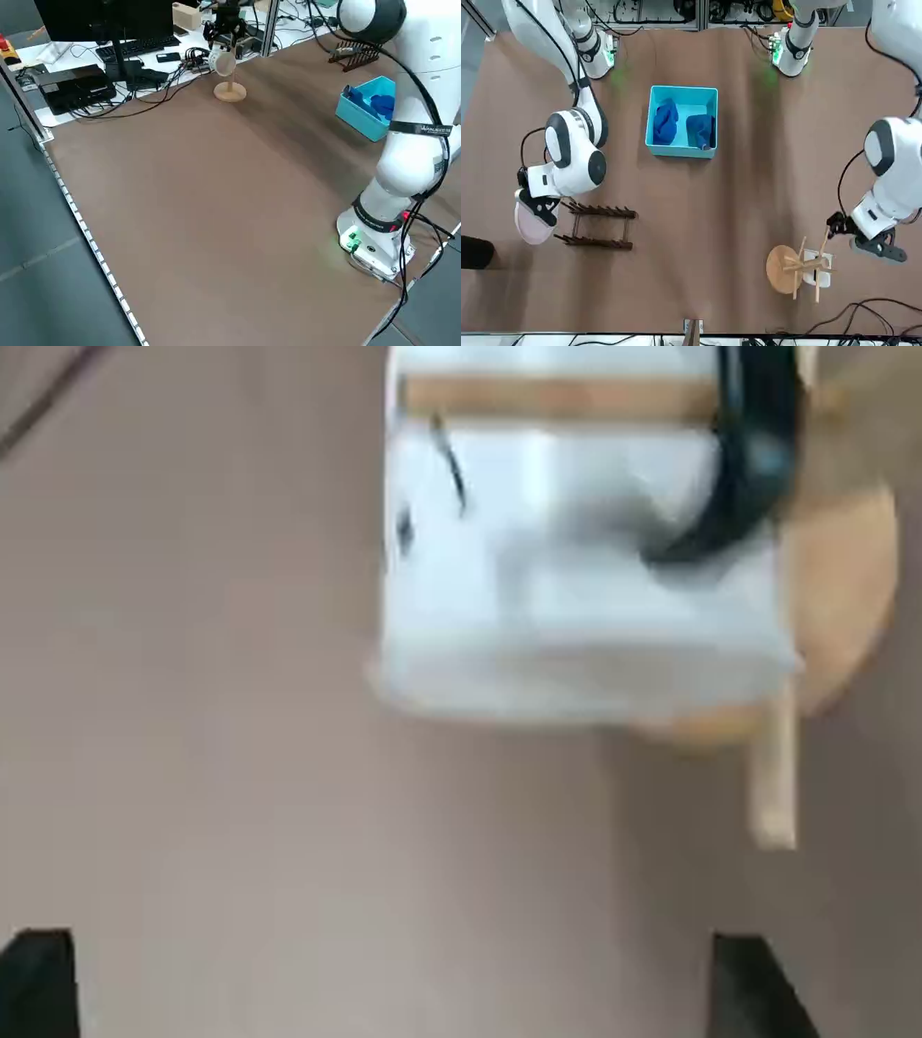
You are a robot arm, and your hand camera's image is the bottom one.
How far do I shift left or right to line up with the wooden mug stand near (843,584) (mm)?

It's 148 mm to the right.

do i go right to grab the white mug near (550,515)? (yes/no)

Yes

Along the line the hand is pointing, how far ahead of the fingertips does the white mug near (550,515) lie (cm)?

Something like 4.2 cm.

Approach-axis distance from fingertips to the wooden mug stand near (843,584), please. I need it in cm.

25.1 cm more.

